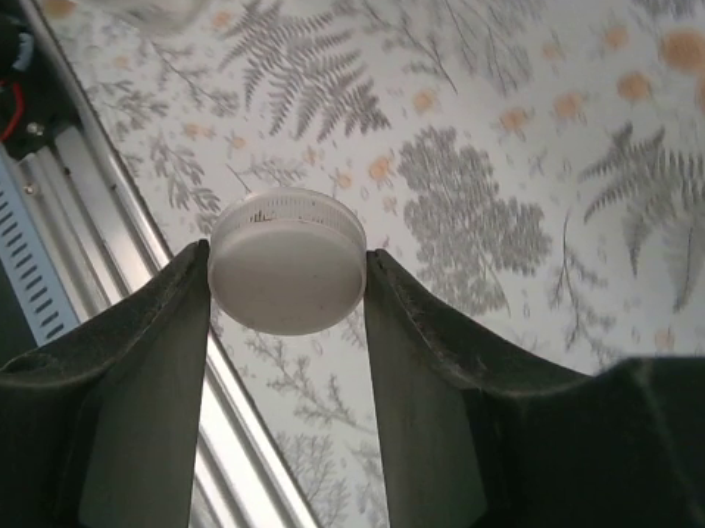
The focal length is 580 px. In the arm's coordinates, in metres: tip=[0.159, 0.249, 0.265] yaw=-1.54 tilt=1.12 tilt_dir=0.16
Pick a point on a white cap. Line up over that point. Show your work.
White cap: at (286, 261)
Where the gripper would land: (289, 258)
Offset right in the image ≈ 0.002 m
Offset up in the image ≈ -0.001 m
Image right, in the arm's axes = (cos(yaw), sin(yaw)) = (cos(-1.54), sin(-1.54)) = (0.031, -1.000)
Image up, in the arm's axes = (-sin(yaw), cos(yaw)) = (1.000, 0.031)
Move = offset right * image right + offset up * image up = 0.002 * (0.031, -1.000) + (-0.001) * (1.000, 0.031) = (-0.001, -0.002) m
New position = tip + move = (0.159, 0.249) + (-0.001, -0.002) = (0.158, 0.247) m
Length of the move = sqrt((-0.001)^2 + (-0.002)^2) = 0.002 m
Lined up to begin with (within 0.02 m)? 0.002 < 0.02, so yes
